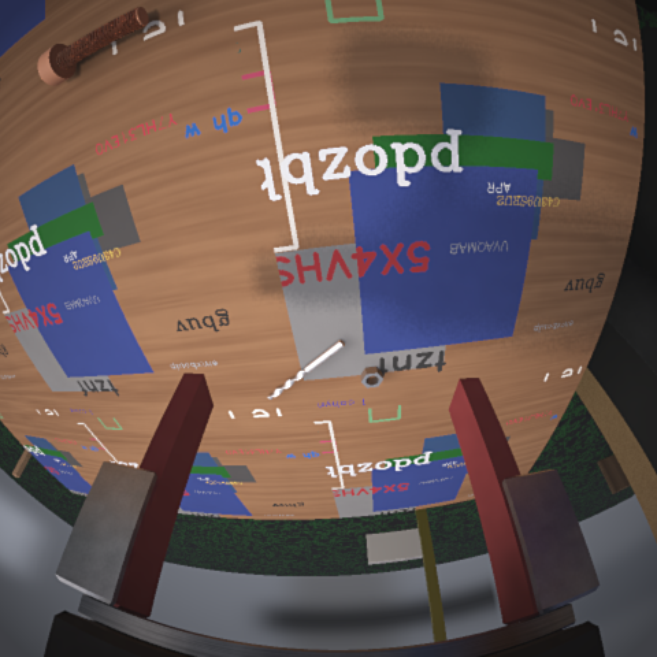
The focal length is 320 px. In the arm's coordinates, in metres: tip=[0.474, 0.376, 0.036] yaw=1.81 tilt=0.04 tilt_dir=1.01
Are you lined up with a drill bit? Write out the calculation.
Drill bit: at (310, 367)
Spot straight below the gripper: (329, 283)
Error right in the image ≈ -0.012 m
Error up in the image ≈ -0.058 m
Image right, in the arm's axes = (cos(yaw), sin(yaw)) = (cos(1.81), sin(1.81)) = (-0.237, 0.972)
Image up, in the arm's axes = (-sin(yaw), cos(yaw)) = (-0.972, -0.237)
Move = error right * image right + error up * image up = -0.012 * (-0.237, 0.972) + (-0.058) * (-0.972, -0.237) = (0.059, 0.002) m
Target = tip + move = (0.474, 0.376) + (0.059, 0.002) = (0.533, 0.378) m
Length of the move = sqrt(0.059^2 + 0.002^2) = 0.059 m
Lined up (within 0.02 m)? 0.059 >= 0.02, so no
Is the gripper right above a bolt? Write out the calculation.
Bolt: at (111, 36)
Spot straight below the gripper: (329, 283)
Error right in the image ≈ -0.101 m
Error up in the image ≈ 0.145 m
Image right, in the arm's axes = (cos(yaw), sin(yaw)) = (cos(1.81), sin(1.81)) = (-0.237, 0.972)
Image up, in the arm's axes = (-sin(yaw), cos(yaw)) = (-0.972, -0.237)
Move = error right * image right + error up * image up = -0.101 * (-0.237, 0.972) + 0.145 * (-0.972, -0.237) = (-0.117, -0.133) m
Target = tip + move = (0.474, 0.376) + (-0.117, -0.133) = (0.357, 0.243) m
Length of the move = sqrt((-0.117)^2 + (-0.133)^2) = 0.177 m
Lined up (within 0.02 m)? 0.177 >= 0.02, so no
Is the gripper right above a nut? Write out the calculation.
Nut: at (371, 379)
Spot straight below the gripper: (329, 283)
Error right in the image ≈ 0.030 m
Error up in the image ≈ -0.072 m
Image right, in the arm's axes = (cos(yaw), sin(yaw)) = (cos(1.81), sin(1.81)) = (-0.237, 0.972)
Image up, in the arm's axes = (-sin(yaw), cos(yaw)) = (-0.972, -0.237)
Move = error right * image right + error up * image up = 0.030 * (-0.237, 0.972) + (-0.072) * (-0.972, -0.237) = (0.063, 0.046) m
Target = tip + move = (0.474, 0.376) + (0.063, 0.046) = (0.537, 0.422) m
Length of the move = sqrt(0.063^2 + 0.046^2) = 0.078 m
Lined up (within 0.02 m)? 0.078 >= 0.02, so no
